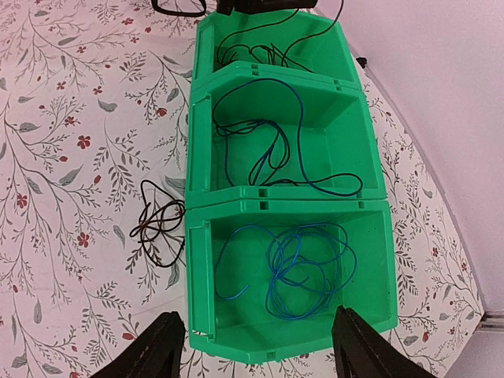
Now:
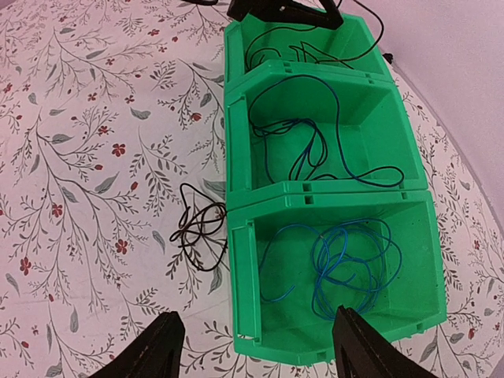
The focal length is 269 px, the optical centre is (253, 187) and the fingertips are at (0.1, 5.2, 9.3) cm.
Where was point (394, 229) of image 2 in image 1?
[350, 235]
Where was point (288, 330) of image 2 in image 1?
[242, 327]
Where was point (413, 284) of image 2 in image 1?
[366, 289]
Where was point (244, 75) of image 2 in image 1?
[212, 73]
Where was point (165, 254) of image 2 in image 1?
[125, 249]
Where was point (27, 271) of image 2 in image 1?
out of view
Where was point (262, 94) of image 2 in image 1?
[228, 95]
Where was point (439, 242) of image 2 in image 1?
[394, 250]
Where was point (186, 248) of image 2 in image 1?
[145, 244]
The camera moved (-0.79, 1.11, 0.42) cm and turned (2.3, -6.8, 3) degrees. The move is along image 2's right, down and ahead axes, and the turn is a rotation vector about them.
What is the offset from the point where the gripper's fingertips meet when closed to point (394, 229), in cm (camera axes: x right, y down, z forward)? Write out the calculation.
In image 1: (350, 235)
Lens distortion: too large to triangulate
Depth by eye ≈ 24.9 cm
Right of the camera ≈ 14.5 cm
Down from the camera ≈ 4.4 cm
From the fingertips = (right, down, depth) − fingertips = (14.5, 4.4, 24.9) − (0.1, 5.2, 9.3) = (14.4, -0.8, 15.6) cm
If I closed now, would that point be between the fingertips? no
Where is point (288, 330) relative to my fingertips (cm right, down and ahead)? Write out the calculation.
In image 1: (242, 327)
Lens distortion: large, but it mostly cancels out here
Without the rotation = (242, 327) rotated by (-2.3, 6.8, -3) degrees = (282, 341)
Parallax in y = 341 − 330 = 11 px
Pixels from centre = 341 − 187 = 154 px
Depth = (focal length × move down − pixels from centre × move ahead) / parallax = (269 × 1.11 − 154 × 0.42) / 11 = (298.59 − 64.68) / 11 = 233.91 / 11 = 21.3 cm
Right of the camera ≈ 3.1 cm
Down from the camera ≈ 12.6 cm
From the fingertips = (right, down, depth) − fingertips = (3.1, 12.6, 21.3) − (0.1, 5.2, 9.3) = (3.0, 7.4, 12.0) cm
If I closed now, would that point be between the fingertips? no
